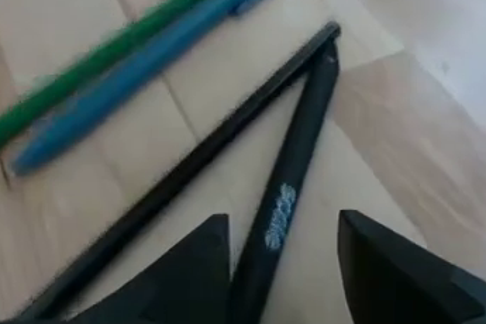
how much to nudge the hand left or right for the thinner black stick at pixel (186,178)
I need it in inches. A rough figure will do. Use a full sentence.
The lateral offset of the thinner black stick at pixel (186,178) from the gripper fingertips is 1 inch to the left.

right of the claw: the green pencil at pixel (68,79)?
no

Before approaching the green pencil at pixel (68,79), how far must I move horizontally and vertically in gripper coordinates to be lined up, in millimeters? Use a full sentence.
The sideways and vertical offset from the gripper's axis to the green pencil at pixel (68,79) is 65 millimeters left and 28 millimeters up.

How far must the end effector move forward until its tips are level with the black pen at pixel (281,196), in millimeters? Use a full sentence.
The gripper's remaining advance to be level with the black pen at pixel (281,196) is 16 millimeters.

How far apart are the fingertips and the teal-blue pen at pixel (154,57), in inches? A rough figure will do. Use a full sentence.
The separation between the fingertips and the teal-blue pen at pixel (154,57) measures 3 inches.

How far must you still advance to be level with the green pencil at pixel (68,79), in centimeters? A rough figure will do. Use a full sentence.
The along-axis distance from the fingertips to the green pencil at pixel (68,79) works out to 5 centimeters.

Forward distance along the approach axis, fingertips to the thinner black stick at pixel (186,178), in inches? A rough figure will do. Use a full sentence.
Along the gripper's pointing direction, the thinner black stick at pixel (186,178) lies ahead of the fingertips by 1 inch.

